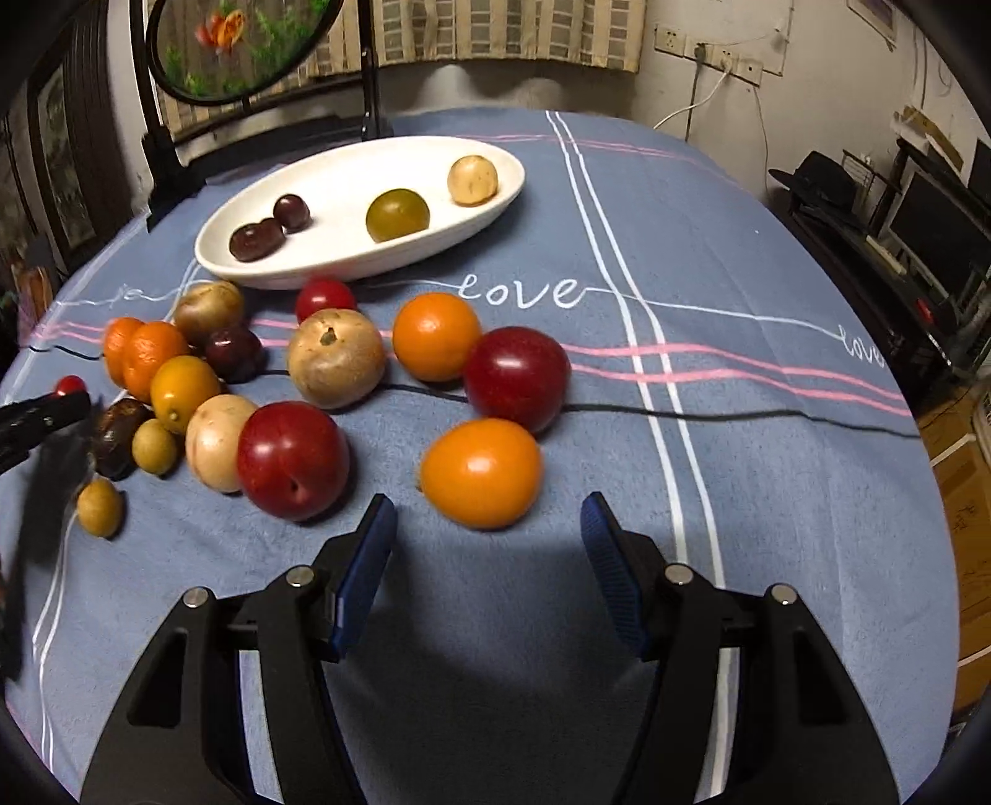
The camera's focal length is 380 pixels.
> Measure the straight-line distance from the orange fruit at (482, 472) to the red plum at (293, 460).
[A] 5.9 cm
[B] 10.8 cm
[A] 5.9 cm
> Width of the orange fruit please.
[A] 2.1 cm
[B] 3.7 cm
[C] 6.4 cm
[B] 3.7 cm
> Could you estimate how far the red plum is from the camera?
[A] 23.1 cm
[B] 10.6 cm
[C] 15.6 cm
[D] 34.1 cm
[B] 10.6 cm
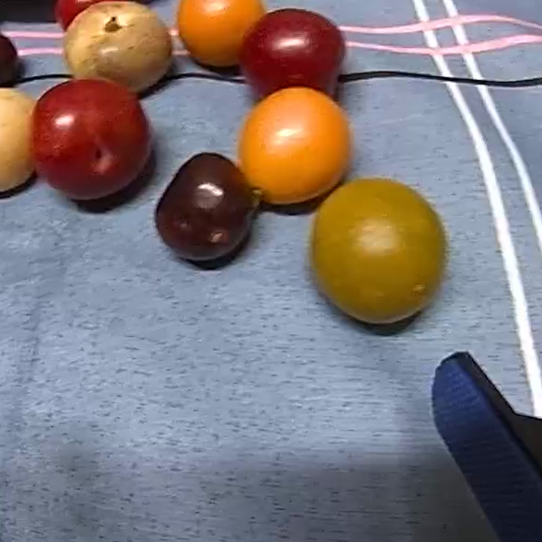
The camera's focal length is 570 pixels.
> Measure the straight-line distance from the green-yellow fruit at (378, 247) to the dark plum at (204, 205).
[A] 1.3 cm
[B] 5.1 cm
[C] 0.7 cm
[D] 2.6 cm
[B] 5.1 cm
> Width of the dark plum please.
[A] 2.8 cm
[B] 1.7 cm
[A] 2.8 cm
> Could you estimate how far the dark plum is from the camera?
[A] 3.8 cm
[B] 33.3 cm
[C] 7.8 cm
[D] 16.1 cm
[D] 16.1 cm
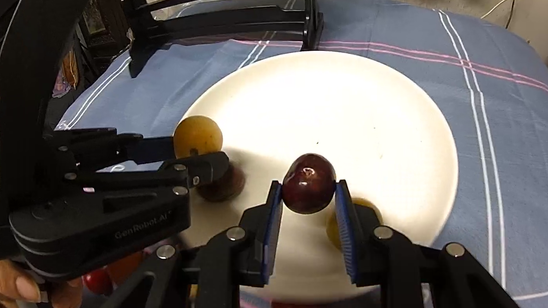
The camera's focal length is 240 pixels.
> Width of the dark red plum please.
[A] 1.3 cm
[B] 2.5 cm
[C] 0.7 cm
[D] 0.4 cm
[B] 2.5 cm
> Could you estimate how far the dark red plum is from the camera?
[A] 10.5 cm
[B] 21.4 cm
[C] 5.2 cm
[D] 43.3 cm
[A] 10.5 cm
